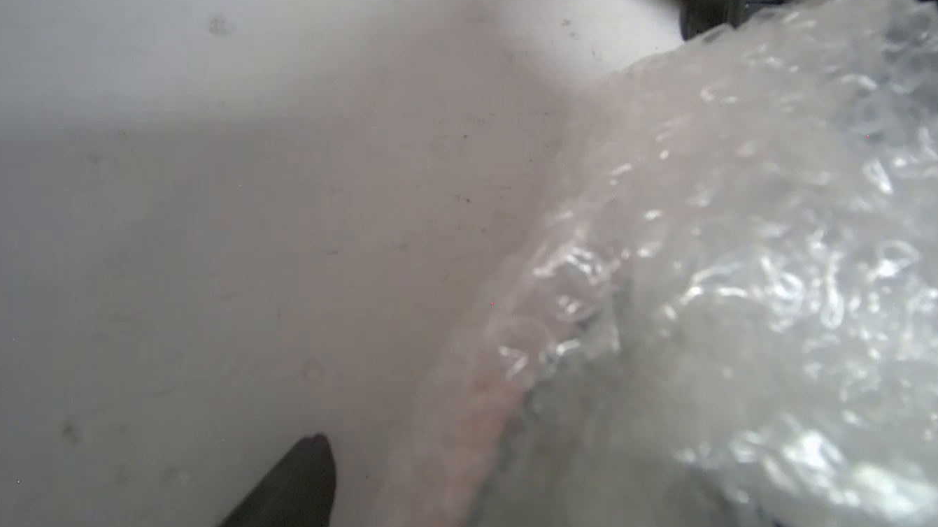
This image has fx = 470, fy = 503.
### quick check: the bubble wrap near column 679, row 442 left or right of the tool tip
Right

